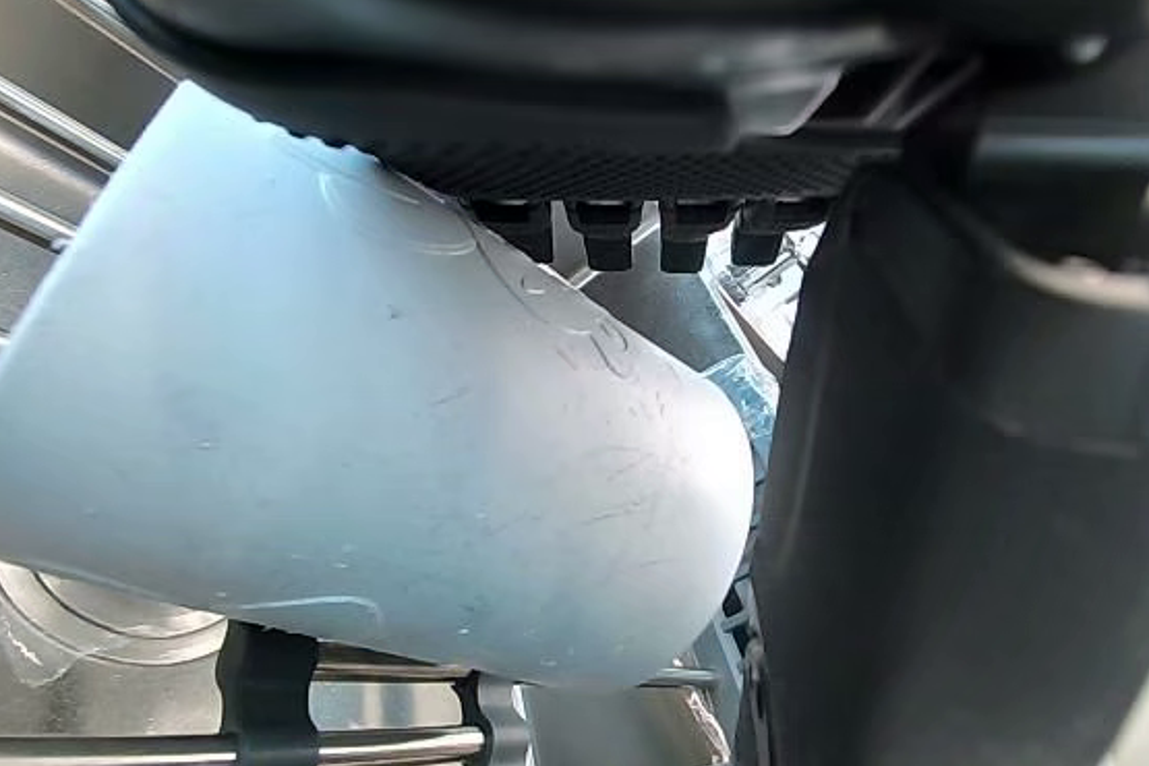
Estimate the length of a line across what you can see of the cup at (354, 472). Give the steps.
True size ~ 5.6 cm
Endpoints: (291, 631), (458, 214)
Size in the image = sqrt((458 - 291)**2 + (631 - 214)**2) = 449 px
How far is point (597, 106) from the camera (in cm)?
5.4
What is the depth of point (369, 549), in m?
0.074
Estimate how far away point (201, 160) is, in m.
0.063
